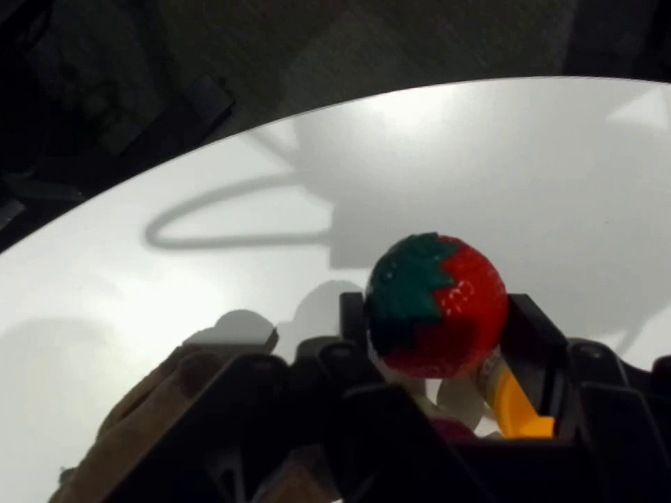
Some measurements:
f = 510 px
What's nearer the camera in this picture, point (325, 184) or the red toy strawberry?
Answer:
red toy strawberry
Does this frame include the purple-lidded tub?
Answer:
No.
